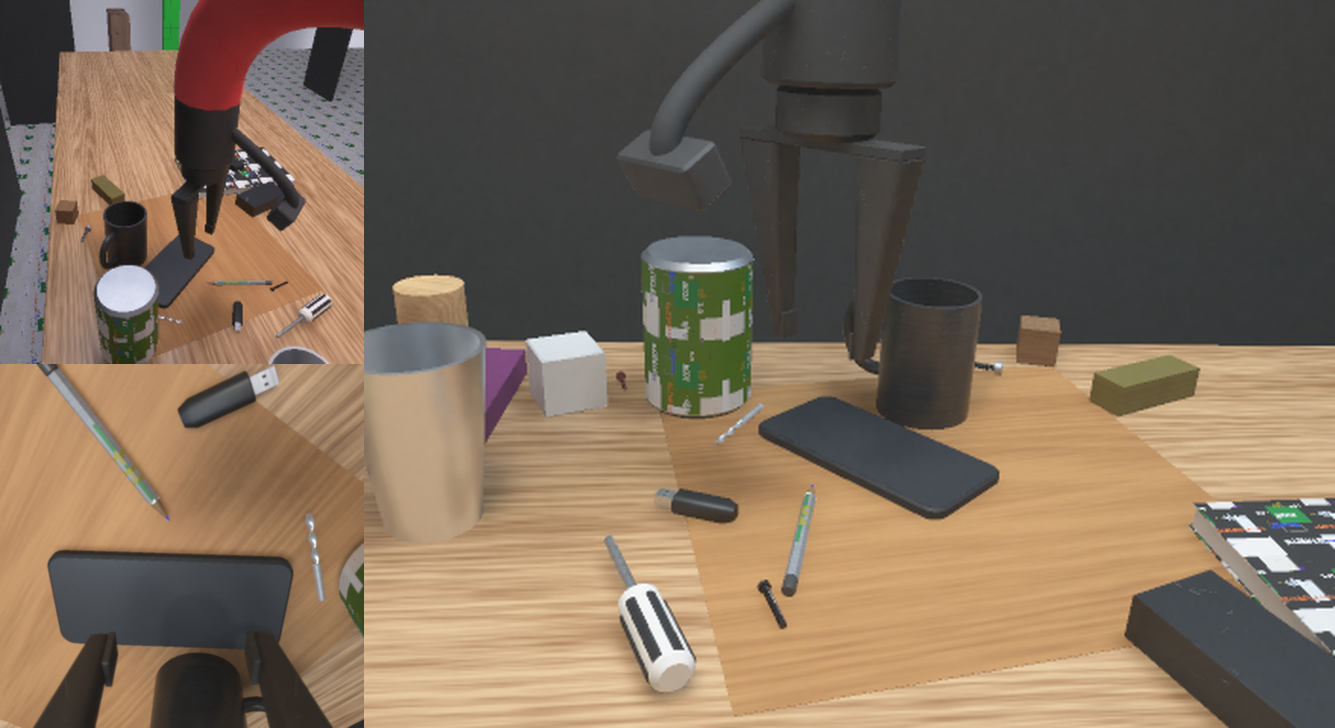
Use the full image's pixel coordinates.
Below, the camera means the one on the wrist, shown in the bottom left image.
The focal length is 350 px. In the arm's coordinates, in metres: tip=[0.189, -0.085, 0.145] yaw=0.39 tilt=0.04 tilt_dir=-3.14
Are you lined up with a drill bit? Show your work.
Drill bit: at (315, 558)
Where the gripper would land: (185, 538)
Error right in the picture ~ 0.078 m
Error up in the picture ~ -0.011 m
Picture right, in the arm's axes = (cos(yaw), sin(yaw)) = (cos(0.39), sin(0.39)) = (0.925, 0.380)
Picture up, in the arm's axes = (-sin(yaw), cos(yaw)) = (-0.380, 0.925)
Move = error right * picture right + error up * picture up = 0.078 * (0.925, 0.380) + (-0.011) * (-0.380, 0.925) = (0.076, 0.019) m
Target = tip + move = (0.189, -0.085) + (0.076, 0.019) = (0.265, -0.066) m
Distance to move = sqrt(0.076**2 + 0.019**2) = 0.078 m
Lined up (within 0.02 m)? 0.078 >= 0.02, so no
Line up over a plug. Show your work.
Plug: at (225, 397)
Where the gripper would land: (185, 538)
Error right in the picture ~ 0.018 m
Error up in the picture ~ 0.079 m
Picture right, in the arm's axes = (cos(yaw), sin(yaw)) = (cos(0.39), sin(0.39)) = (0.925, 0.380)
Picture up, in the arm's axes = (-sin(yaw), cos(yaw)) = (-0.380, 0.925)
Move = error right * picture right + error up * picture up = 0.018 * (0.925, 0.380) + 0.079 * (-0.380, 0.925) = (-0.013, 0.080) m
Target = tip + move = (0.189, -0.085) + (-0.013, 0.080) = (0.176, -0.005) m
Distance to move = sqrt((-0.013)**2 + 0.080**2) = 0.081 m
Lined up to begin with (within 0.02 m)? 0.081 >= 0.02, so no
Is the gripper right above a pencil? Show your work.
Pencil: at (101, 434)
Where the gripper would land: (185, 538)
Error right in the picture ~ -0.043 m
Error up in the picture ~ 0.062 m
Picture right, in the arm's axes = (cos(yaw), sin(yaw)) = (cos(0.39), sin(0.39)) = (0.925, 0.380)
Picture up, in the arm's axes = (-sin(yaw), cos(yaw)) = (-0.380, 0.925)
Move = error right * picture right + error up * picture up = -0.043 * (0.925, 0.380) + 0.062 * (-0.380, 0.925) = (-0.063, 0.041) m
Target = tip + move = (0.189, -0.085) + (-0.063, 0.041) = (0.126, -0.044) m
Distance to move = sqrt((-0.063)**2 + 0.041**2) = 0.075 m
Lined up (within 0.02 m)? 0.075 >= 0.02, so no
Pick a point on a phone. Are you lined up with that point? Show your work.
Phone: at (169, 597)
Where the gripper would land: (185, 538)
Error right in the picture ~ -0.012 m
Error up in the picture ~ -0.039 m
Picture right, in the arm's axes = (cos(yaw), sin(yaw)) = (cos(0.39), sin(0.39)) = (0.925, 0.380)
Picture up, in the arm's axes = (-sin(yaw), cos(yaw)) = (-0.380, 0.925)
Move = error right * picture right + error up * picture up = -0.012 * (0.925, 0.380) + (-0.039) * (-0.380, 0.925) = (0.004, -0.041) m
Target = tip + move = (0.189, -0.085) + (0.004, -0.041) = (0.193, -0.126) m
Distance to move = sqrt(0.004**2 + (-0.041)**2) = 0.041 m
Lined up (within 0.02 m)? 0.041 >= 0.02, so no
